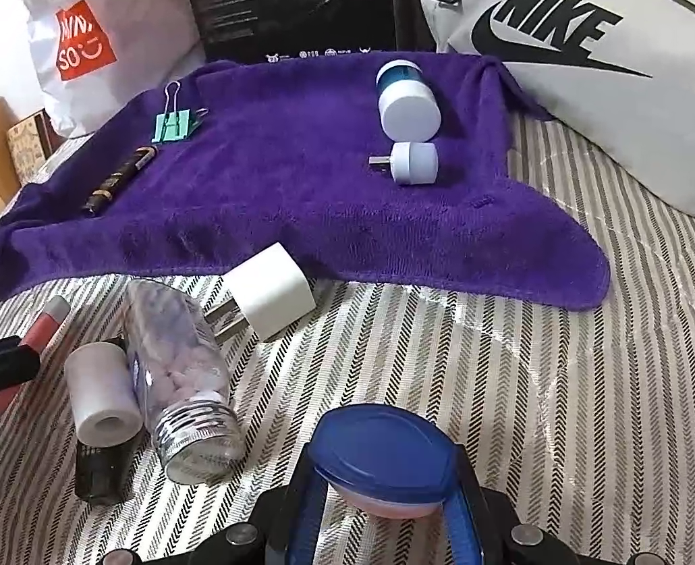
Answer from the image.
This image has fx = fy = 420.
Query: What is the depth value of point (x=440, y=156) in cm?
Result: 23.5 centimetres
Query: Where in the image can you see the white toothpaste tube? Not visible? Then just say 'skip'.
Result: skip
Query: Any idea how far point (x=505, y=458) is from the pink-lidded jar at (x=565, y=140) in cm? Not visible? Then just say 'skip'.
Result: skip
Query: Point (x=601, y=233) is how far from point (x=310, y=472) in cm?
Result: 18.4 centimetres
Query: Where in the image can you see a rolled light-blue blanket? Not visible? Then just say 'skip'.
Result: skip
Query: How far away does the bottle at (x=183, y=374) sit from the point where this was shot in cm? Not visible? Then just say 'skip'.
Result: 13.3 centimetres
Query: Locate the roll and estimate the distance from the camera (cm). Not visible? Then just say 'skip'.
Result: (x=99, y=398), 12.7 centimetres
Query: Depth reading at the blue-lidded jar in cm? Not visible? Then just say 'skip'.
Result: 8.7 centimetres
